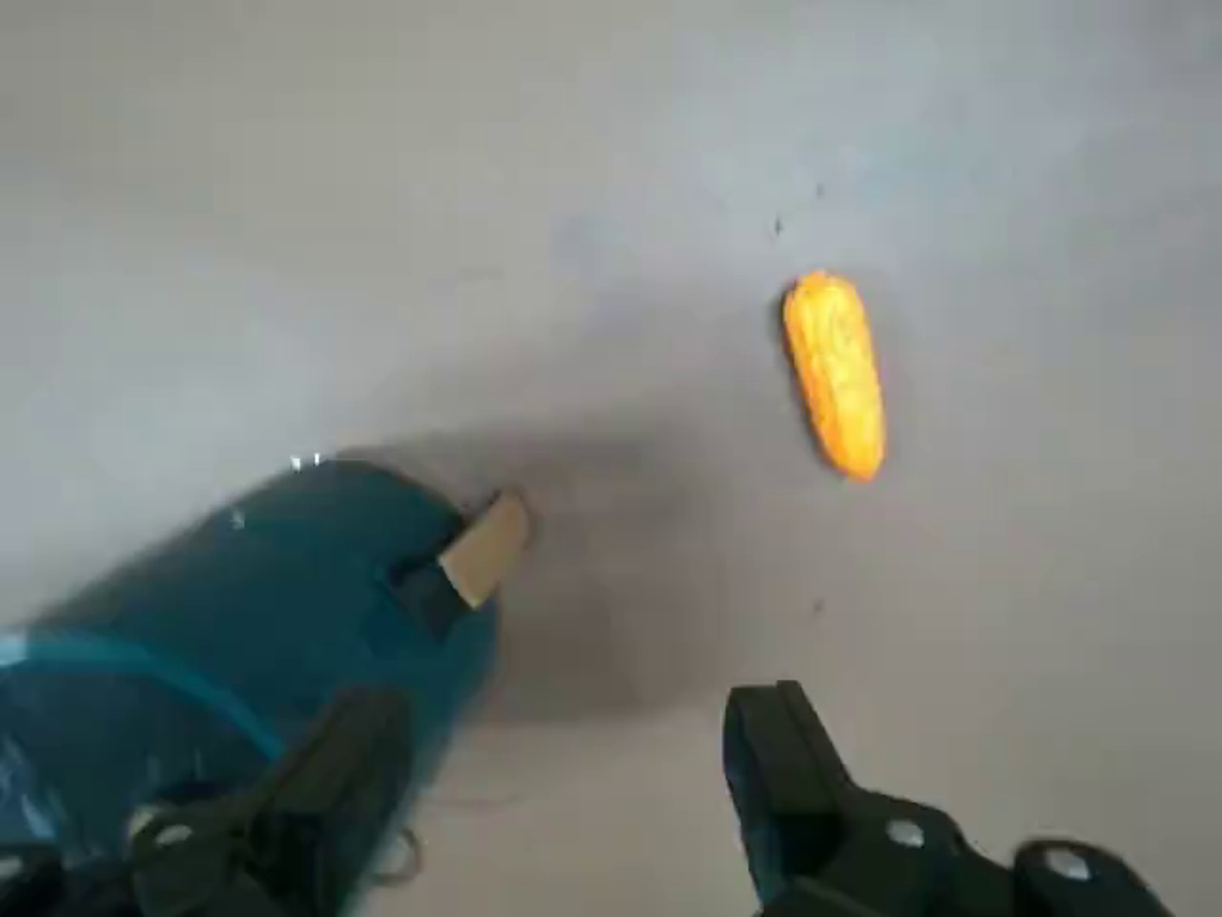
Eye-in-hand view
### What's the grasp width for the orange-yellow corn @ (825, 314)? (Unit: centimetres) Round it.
5 centimetres wide.

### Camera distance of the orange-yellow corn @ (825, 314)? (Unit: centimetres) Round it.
Depth: 44 centimetres.

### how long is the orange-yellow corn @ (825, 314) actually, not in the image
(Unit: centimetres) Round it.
I make the orange-yellow corn @ (825, 314) about 14 centimetres.

